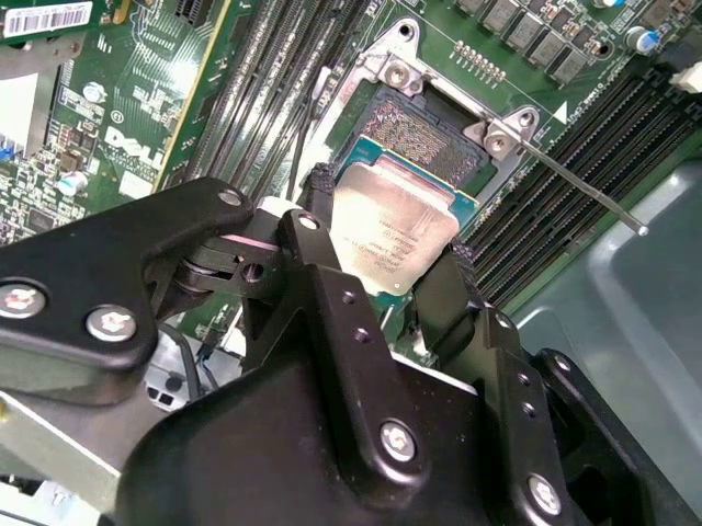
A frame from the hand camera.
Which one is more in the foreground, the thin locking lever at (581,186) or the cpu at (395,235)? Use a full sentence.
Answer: In the comparison between the thin locking lever at (581,186) and the cpu at (395,235), the closer to the camera is the cpu.
